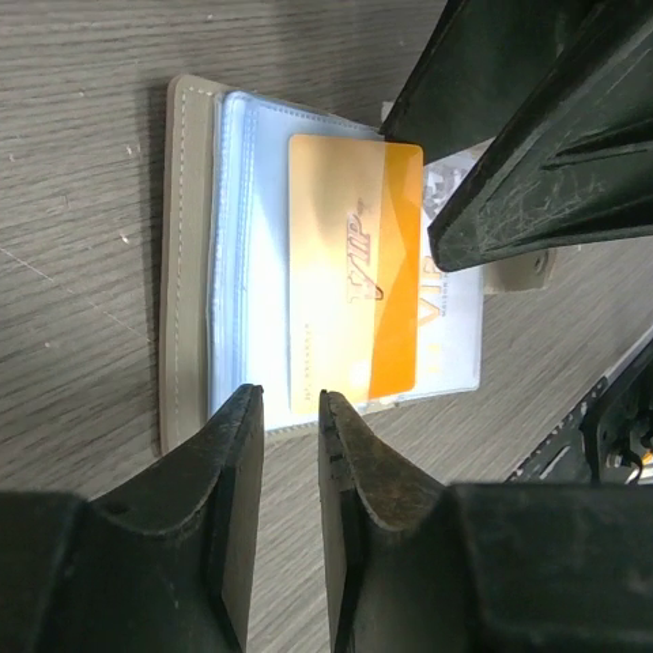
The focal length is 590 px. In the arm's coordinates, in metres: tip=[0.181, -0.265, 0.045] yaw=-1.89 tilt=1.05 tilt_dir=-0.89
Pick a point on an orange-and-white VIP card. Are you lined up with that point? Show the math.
Orange-and-white VIP card: at (355, 177)
Spot straight below the gripper: (209, 386)
Gap right in the picture ≈ 0.043 m
Gap up in the picture ≈ 0.064 m
Picture right, in the arm's axes = (cos(yaw), sin(yaw)) = (cos(-1.89), sin(-1.89)) = (-0.314, -0.949)
Picture up, in the arm's axes = (-sin(yaw), cos(yaw)) = (0.949, -0.314)
Move = gap right × picture right + gap up × picture up = 0.043 × (-0.314, -0.949) + 0.064 × (0.949, -0.314) = (0.047, -0.061) m
Goal = tip + move = (0.181, -0.265) + (0.047, -0.061) = (0.228, -0.326) m
Distance to move = √(0.047² + (-0.061)²) = 0.077 m
Lined up (within 0.02 m)? 0.077 ≥ 0.02, so no
